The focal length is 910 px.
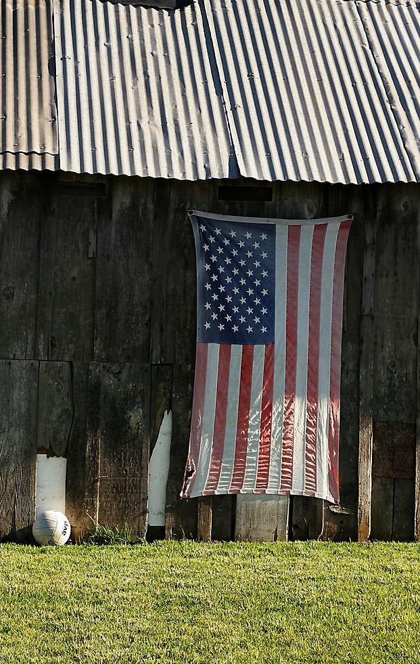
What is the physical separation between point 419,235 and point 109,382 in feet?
10.0

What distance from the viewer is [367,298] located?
26.7 ft

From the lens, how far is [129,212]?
25.9ft

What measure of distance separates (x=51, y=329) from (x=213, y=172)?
1.92 m

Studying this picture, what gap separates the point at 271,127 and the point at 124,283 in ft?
6.43

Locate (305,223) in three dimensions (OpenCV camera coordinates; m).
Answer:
(0.83, -0.95, 7.99)

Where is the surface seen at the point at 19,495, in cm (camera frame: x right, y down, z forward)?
(-161, 139, 767)

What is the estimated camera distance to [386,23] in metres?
9.50

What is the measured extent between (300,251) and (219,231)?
73cm

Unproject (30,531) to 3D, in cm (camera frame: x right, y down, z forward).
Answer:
(-152, 169, 766)

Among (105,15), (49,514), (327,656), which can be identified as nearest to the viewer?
(327,656)

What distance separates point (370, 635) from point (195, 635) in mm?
1091

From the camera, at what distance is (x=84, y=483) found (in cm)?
774

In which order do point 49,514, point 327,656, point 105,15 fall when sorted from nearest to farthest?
point 327,656, point 49,514, point 105,15

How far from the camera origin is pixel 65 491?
774 centimetres

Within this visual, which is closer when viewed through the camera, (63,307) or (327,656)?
(327,656)

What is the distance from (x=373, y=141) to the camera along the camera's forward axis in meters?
8.24

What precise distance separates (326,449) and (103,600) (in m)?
2.61

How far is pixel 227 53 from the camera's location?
8.83 meters

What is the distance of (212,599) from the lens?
20.6 feet

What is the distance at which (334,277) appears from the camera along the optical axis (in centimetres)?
805
